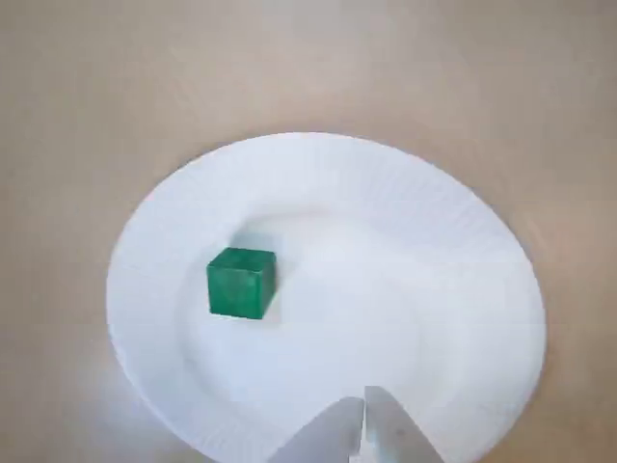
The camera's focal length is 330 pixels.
From where the camera stands, is the white dish at (424, 251) or the point at (169, 416) closer?
=> That's the white dish at (424, 251).
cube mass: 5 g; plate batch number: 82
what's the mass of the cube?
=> the cube's mass is 5 g.
Is it the point at (93, 156) or the point at (35, 416) that's farther from the camera?
=> The point at (35, 416) is the farther one.
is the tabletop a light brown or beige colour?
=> yes, it is
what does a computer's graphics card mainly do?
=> it renders images and video so they can be shown on a screen.
The green cube at (241, 282) is how far from the camera, in millimetres?
=> Close to 122mm.
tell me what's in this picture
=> a green cube sits on a round white plate on a light brown table, with the tips of a gripper poking in at the bottom.
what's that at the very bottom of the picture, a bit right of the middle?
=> it's the tips of the gripper's pale grey fingers.
